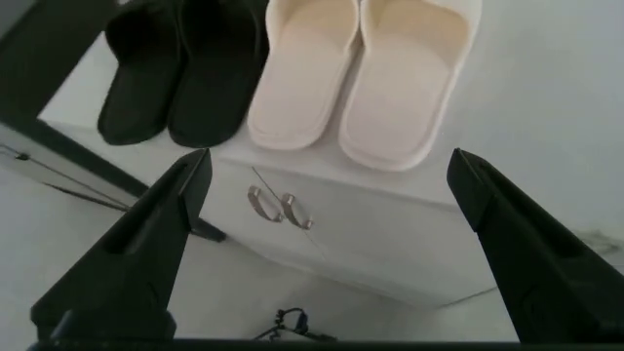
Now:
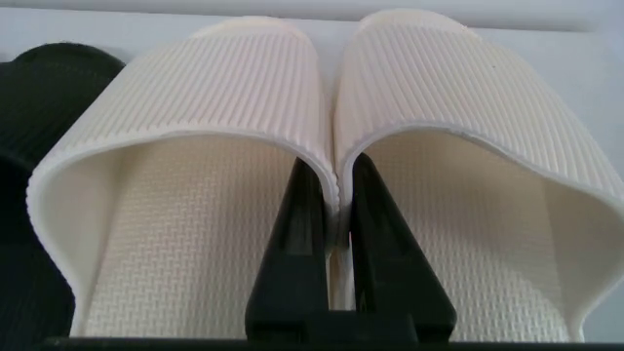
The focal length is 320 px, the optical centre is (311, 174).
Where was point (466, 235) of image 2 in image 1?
[434, 49]
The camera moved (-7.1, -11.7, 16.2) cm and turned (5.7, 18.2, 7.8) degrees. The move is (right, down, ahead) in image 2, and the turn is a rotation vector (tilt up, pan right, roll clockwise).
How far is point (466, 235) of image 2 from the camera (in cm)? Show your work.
Same point in image 1: (434, 49)
Lens distortion: small
Corrected for the turn = (434, 49) rotated by (-5.7, -18.2, -7.8) degrees = (311, 83)
Disparity in x = 311 − 466 = -155 px
Pixels from centre = 311 − 311 = 0 px
Depth = (focal length × move right − pixels from centre × move ahead) / disparity = (320 × (-7.1) − 0 × 16.2) / (-155) = (-2272 − 0) / (-155) = -2272 / (-155) = 14.7 cm
